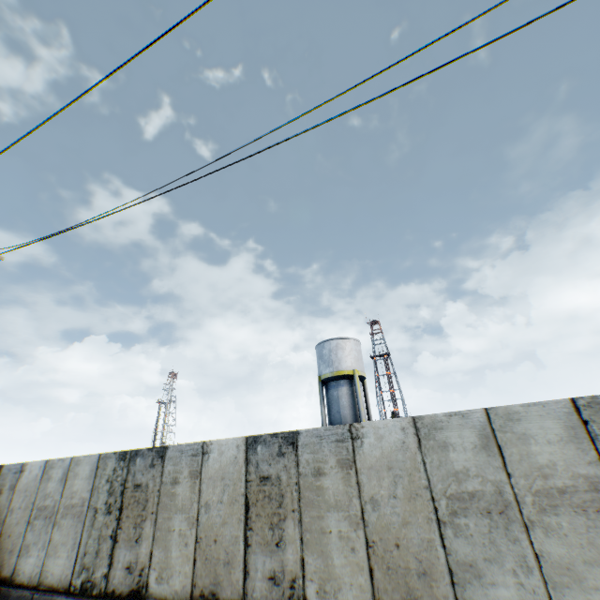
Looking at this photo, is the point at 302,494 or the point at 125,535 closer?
the point at 302,494

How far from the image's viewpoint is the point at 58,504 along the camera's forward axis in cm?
838

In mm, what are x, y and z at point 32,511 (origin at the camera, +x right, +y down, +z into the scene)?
(-7765, 6133, 8703)

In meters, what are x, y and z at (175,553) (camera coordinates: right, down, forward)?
(-2.65, 5.42, 6.41)

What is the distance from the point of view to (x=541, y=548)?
423 cm

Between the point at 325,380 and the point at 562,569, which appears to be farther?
the point at 325,380

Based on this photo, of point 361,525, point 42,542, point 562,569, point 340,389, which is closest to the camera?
point 562,569

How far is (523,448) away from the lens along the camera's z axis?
4758mm

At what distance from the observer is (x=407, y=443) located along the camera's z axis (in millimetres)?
5453

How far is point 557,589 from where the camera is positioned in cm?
402

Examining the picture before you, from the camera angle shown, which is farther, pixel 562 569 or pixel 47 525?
pixel 47 525

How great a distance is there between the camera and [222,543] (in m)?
6.09

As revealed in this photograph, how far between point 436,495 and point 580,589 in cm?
185

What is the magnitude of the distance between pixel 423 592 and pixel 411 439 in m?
2.12

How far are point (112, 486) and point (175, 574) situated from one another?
2.98 m

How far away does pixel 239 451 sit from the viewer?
6.77 m

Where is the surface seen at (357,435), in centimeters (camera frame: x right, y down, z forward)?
(113, 265, 587)

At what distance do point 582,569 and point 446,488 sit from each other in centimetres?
172

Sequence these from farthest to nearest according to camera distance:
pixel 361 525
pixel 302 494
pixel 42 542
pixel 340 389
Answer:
pixel 340 389 > pixel 42 542 > pixel 302 494 > pixel 361 525

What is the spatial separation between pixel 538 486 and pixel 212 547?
6.07 metres

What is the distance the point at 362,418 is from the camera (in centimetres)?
2288

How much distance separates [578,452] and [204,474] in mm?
7011

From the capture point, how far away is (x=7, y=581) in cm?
802
